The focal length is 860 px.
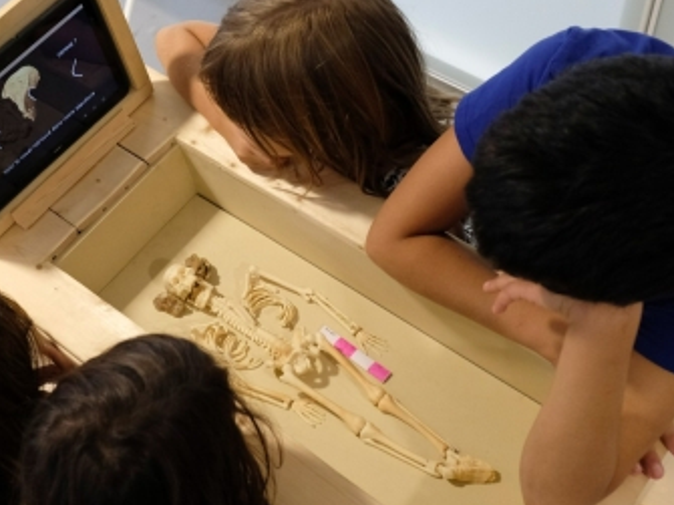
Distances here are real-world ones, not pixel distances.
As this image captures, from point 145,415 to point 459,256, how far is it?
47cm

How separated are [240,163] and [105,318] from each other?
0.30 m

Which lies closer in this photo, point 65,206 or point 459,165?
point 459,165

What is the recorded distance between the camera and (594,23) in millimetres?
1867

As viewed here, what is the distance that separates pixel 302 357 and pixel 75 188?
0.41m

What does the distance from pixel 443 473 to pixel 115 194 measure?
0.60 m

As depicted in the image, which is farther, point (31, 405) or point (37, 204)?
point (37, 204)

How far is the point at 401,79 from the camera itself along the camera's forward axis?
111cm

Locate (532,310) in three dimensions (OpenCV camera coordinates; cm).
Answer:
(22, 7, 99)

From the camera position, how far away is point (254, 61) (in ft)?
3.53

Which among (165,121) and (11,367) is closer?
(11,367)

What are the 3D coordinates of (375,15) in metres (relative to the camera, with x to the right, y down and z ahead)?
(0.05, -0.29, 1.08)

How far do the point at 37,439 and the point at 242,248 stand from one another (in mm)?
612

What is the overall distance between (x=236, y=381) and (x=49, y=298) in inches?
10.6

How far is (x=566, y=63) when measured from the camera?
95 centimetres

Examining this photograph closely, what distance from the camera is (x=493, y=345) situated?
1.11 m

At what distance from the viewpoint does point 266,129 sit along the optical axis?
1129mm

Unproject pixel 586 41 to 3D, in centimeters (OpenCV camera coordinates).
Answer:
(27, -23, 95)

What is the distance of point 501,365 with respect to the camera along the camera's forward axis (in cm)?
113

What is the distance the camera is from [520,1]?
1.93 metres

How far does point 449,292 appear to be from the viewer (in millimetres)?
1048
